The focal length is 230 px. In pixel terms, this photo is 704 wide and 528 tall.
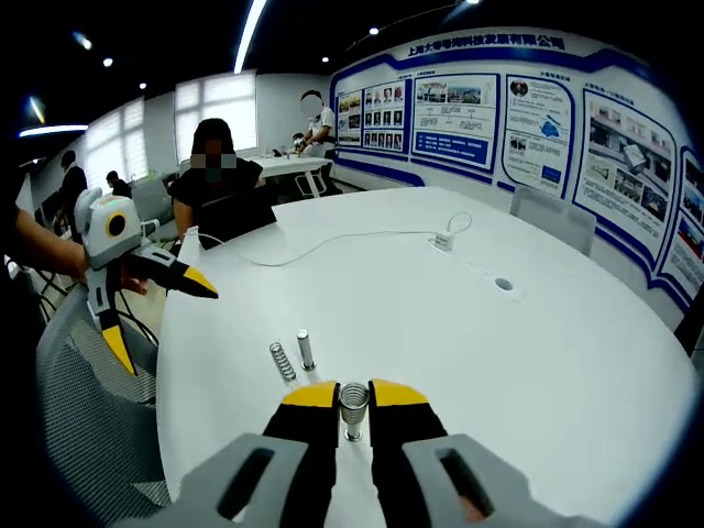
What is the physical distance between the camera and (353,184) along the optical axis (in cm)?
414.3

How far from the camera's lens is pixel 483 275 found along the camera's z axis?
417mm

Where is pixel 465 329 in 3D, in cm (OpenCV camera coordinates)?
(15.8, 8.3, 30.0)

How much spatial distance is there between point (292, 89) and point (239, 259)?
470.0 cm

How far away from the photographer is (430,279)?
1.320ft

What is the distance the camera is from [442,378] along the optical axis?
0.770ft

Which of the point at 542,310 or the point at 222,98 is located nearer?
the point at 542,310

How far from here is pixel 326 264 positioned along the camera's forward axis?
44.0 centimetres

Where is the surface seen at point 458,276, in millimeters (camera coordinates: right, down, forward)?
(195, 9, 412)

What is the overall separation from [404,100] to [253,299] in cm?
313.0

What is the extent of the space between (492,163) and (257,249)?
2.220 m

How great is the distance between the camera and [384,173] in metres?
3.271

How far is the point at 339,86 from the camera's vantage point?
11.204ft

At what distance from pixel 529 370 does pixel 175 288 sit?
451 millimetres

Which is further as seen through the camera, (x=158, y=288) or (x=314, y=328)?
(x=158, y=288)

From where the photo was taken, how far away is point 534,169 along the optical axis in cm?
140.4

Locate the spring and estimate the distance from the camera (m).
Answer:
[353,402], 0.110 m

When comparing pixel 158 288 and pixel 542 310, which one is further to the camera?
pixel 158 288
